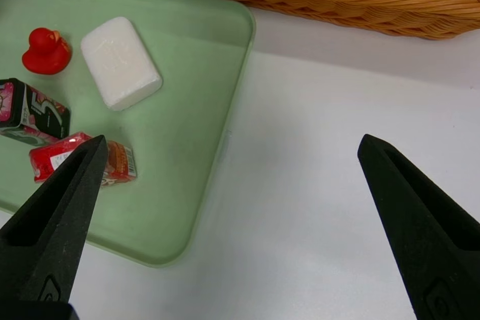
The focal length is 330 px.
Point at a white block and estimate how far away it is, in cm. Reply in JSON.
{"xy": [121, 62], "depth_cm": 32.2}
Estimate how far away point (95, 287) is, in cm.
31.2
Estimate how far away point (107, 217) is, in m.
0.322
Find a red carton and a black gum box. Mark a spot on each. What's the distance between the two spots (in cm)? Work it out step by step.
Red carton: pixel (120, 161), depth ≈ 28.9 cm
Black gum box: pixel (21, 111), depth ≈ 27.8 cm
Gap in the image plane ≈ 9.2 cm
Depth gap = 28.9 − 27.8 = 1.1 cm
Straight-line distance = √(gap in the image plane² + depth gap²) = √(9.2² + 1.1²) = 9.3 cm
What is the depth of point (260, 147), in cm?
30.8
